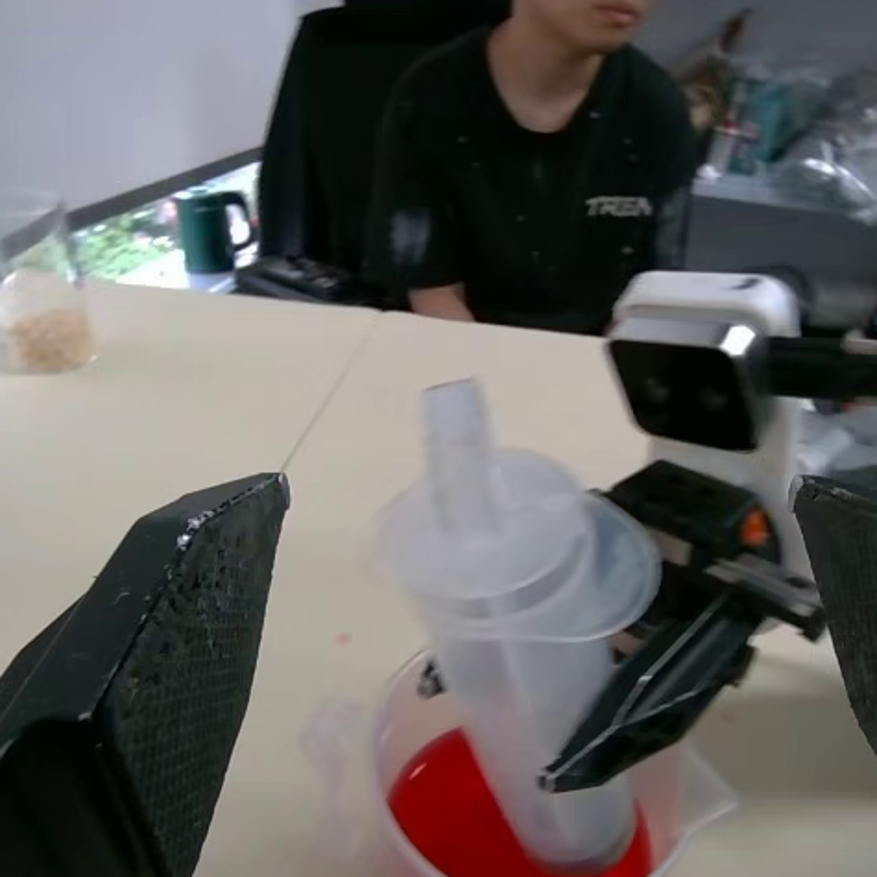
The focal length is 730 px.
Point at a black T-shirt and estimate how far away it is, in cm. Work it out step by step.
Position in the image: (528, 187)
Opposite edges: (378, 162), (688, 201)
Apparent size = √((688 - 378)² + (201 - 162)²) = 312 px
True size ≈ 41.6 cm
Depth = focal length × true size / apparent size = 730 × 41.6 / 312 = 97.3 cm
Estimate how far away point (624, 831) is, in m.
0.202
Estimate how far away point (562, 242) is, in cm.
94.3
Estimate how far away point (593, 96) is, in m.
0.882
